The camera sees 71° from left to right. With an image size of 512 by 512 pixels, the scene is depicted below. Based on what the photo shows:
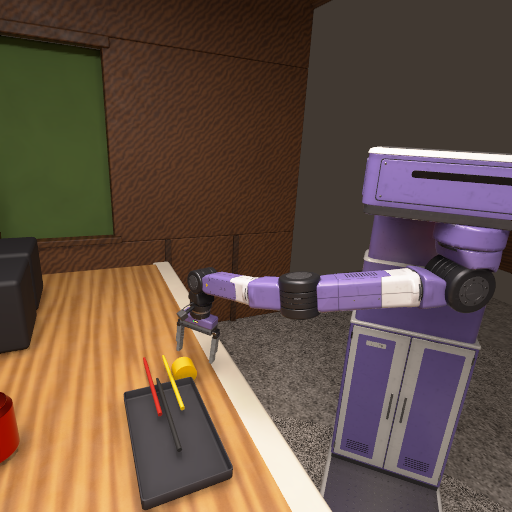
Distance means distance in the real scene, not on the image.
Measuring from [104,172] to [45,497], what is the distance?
7.841ft

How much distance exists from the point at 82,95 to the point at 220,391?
7.798ft

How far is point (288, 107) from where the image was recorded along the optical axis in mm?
3002

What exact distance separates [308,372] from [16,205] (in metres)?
2.463

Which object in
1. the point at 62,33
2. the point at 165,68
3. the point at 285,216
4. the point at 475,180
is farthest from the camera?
the point at 285,216

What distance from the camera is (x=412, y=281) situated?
80.9cm

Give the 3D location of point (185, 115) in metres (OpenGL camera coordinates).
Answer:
(-0.530, 1.057, -2.676)

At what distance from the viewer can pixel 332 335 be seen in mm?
3264

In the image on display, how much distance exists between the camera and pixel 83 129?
2.573m

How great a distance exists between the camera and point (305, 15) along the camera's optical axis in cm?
282.4

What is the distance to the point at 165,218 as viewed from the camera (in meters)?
2.853

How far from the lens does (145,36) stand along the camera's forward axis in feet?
7.915

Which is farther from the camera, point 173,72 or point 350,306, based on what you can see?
point 173,72

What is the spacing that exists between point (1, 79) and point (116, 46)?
2.501 feet

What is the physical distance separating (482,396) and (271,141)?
253.8 cm

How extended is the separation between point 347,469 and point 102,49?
2.856 meters

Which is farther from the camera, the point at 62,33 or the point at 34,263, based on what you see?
the point at 62,33

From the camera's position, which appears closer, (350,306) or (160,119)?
(350,306)

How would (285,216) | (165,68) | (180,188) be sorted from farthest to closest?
1. (285,216)
2. (180,188)
3. (165,68)

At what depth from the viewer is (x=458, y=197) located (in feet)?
2.461

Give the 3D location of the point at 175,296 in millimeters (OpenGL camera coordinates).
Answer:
(-384, -193, -1696)

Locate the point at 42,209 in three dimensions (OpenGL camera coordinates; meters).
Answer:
(-1.572, 0.342, -2.620)

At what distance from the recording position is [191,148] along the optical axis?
9.087ft
